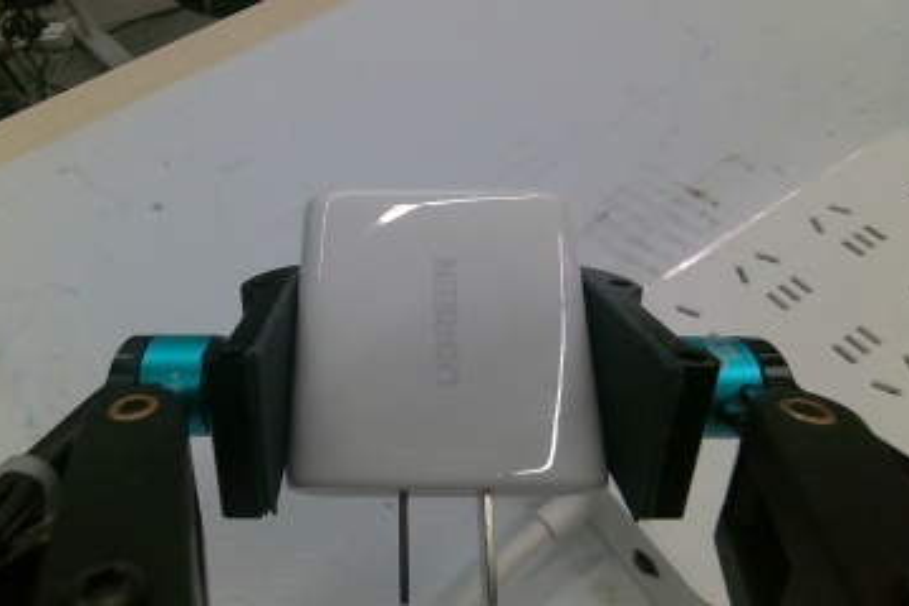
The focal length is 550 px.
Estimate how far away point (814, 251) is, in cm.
20.3
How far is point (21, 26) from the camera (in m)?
1.643
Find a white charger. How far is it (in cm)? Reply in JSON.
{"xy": [448, 407], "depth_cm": 8.5}
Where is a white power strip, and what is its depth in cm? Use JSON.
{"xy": [804, 284], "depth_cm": 19.6}
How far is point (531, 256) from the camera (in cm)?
8.9
